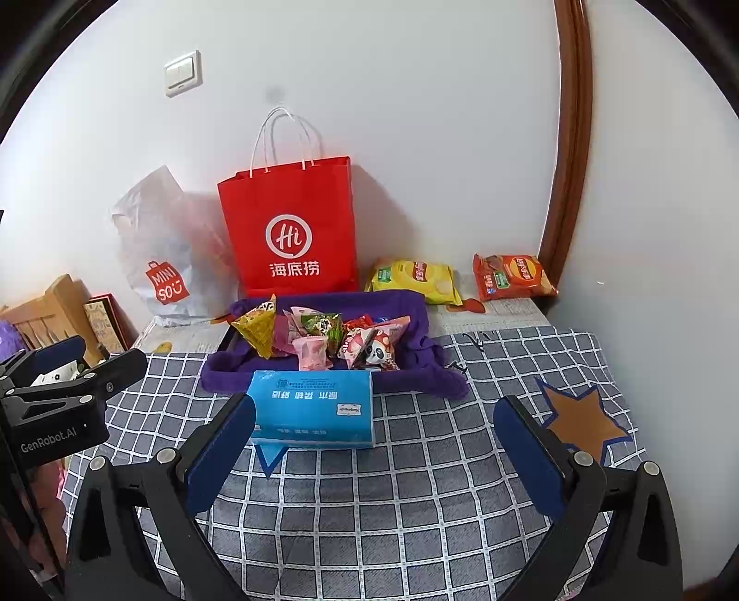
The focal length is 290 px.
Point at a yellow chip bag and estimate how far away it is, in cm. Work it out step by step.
Pixel: (432, 280)
Edge pixels: (372, 276), (453, 286)
Span in pixels = √((453 − 372)² + (286 − 276)²) = 82 px
True span ≈ 16.4 cm
Depth = focal length × true span ÷ span in pixels = 290 × 16.4 ÷ 82 = 58.0 cm
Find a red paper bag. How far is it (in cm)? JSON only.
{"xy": [288, 217], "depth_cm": 44.7}
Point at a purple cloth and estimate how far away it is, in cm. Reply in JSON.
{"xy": [419, 358], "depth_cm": 39.9}
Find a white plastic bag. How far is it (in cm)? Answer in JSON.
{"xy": [175, 257], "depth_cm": 42.2}
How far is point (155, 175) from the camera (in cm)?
33.9
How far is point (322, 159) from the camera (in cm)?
47.9
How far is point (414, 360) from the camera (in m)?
0.410
